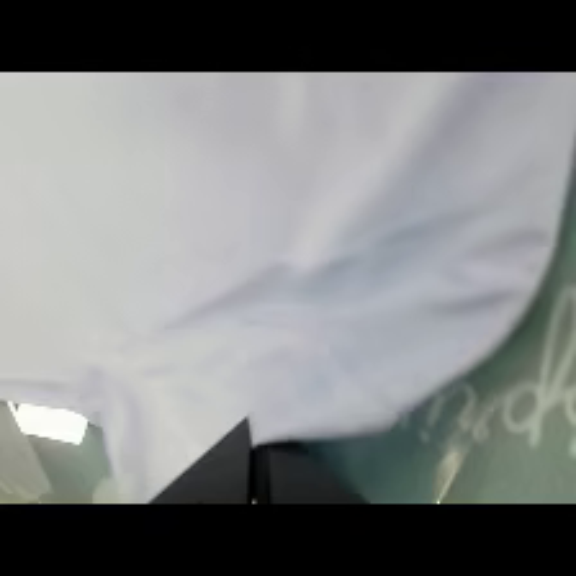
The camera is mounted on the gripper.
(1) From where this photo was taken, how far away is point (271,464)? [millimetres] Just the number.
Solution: 158
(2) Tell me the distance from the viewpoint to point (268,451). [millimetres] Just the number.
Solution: 165
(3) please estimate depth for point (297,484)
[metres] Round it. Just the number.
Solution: 0.14
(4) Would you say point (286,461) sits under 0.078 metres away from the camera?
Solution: Nope.
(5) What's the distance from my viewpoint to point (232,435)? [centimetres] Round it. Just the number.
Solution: 18
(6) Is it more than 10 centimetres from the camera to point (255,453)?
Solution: Yep.
